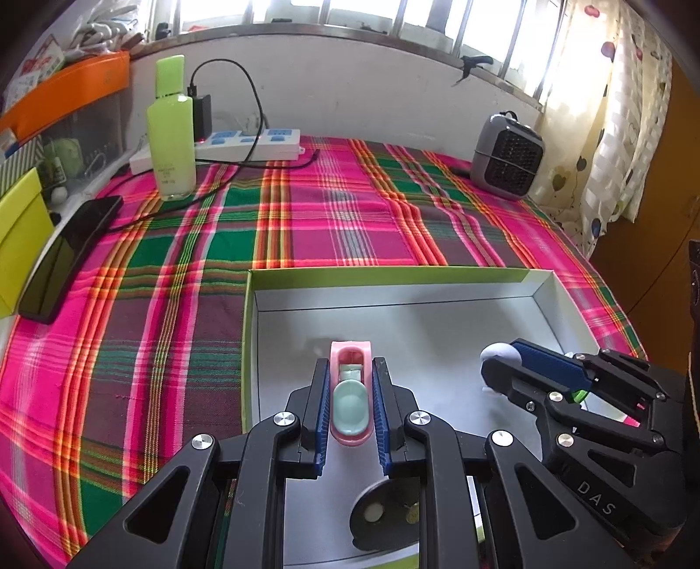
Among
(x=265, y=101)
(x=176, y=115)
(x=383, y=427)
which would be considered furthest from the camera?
(x=265, y=101)

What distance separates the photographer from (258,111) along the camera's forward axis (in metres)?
0.396

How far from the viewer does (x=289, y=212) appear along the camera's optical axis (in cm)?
23.2

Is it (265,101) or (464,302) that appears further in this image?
(265,101)

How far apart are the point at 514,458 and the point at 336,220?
220mm

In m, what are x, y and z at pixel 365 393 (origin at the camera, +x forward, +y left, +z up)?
(0.110, -0.007, -0.041)

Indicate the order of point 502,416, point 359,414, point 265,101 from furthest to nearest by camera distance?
point 265,101 → point 502,416 → point 359,414

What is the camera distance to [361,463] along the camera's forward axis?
113mm

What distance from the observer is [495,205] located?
0.345 metres

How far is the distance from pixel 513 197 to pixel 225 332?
1.478 ft

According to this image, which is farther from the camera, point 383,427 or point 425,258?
point 425,258

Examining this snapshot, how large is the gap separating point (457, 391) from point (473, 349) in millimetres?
35

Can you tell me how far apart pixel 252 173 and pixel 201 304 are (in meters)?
0.192

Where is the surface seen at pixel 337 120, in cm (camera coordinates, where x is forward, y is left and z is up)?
(44.5, 2.5, 34.5)

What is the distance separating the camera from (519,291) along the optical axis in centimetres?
19.9

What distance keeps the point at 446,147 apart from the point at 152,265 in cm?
60.4

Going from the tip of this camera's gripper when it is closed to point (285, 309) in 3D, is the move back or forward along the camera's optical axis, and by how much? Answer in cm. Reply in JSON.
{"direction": "forward", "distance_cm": 3.1}

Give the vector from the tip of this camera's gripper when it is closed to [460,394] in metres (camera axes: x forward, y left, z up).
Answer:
(0.013, -0.066, -0.023)

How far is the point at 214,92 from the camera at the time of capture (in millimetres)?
341

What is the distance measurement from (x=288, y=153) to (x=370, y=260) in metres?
0.209

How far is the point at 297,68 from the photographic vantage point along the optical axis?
35.0cm

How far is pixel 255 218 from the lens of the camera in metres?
0.220

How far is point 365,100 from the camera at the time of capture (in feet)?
1.385

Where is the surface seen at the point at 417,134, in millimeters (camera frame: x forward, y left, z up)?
(492, -146, 351)

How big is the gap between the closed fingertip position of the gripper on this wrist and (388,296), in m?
0.060

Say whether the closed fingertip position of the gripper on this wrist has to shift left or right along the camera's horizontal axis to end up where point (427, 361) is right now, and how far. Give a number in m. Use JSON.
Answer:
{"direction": "right", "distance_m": 0.047}

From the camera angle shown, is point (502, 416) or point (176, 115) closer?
point (502, 416)
